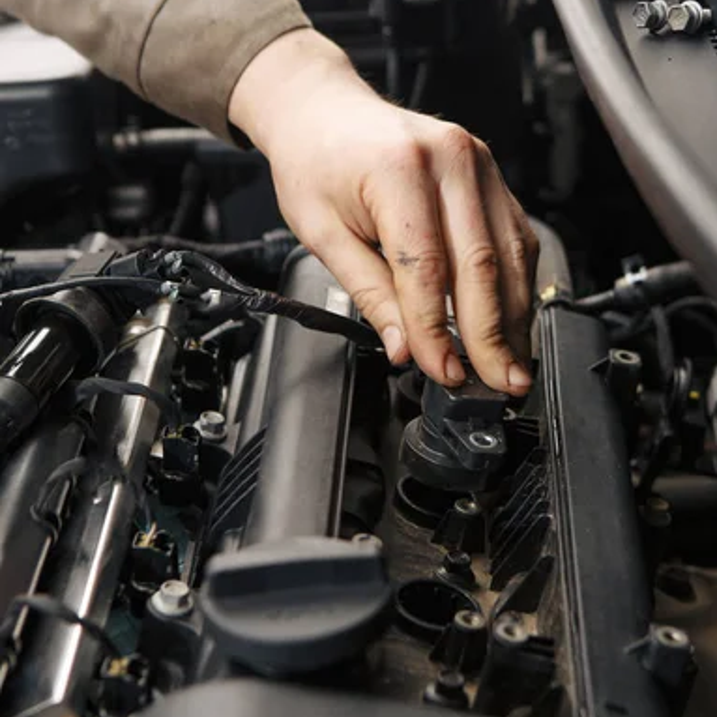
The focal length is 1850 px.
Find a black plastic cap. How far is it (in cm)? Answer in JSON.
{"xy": [296, 603], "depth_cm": 65.3}
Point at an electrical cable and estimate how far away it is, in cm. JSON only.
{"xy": [268, 300], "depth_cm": 82.2}
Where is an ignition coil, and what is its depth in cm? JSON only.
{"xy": [457, 437], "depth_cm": 79.1}
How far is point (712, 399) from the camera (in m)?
0.993
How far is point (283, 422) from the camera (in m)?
0.794
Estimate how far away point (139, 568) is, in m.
0.779
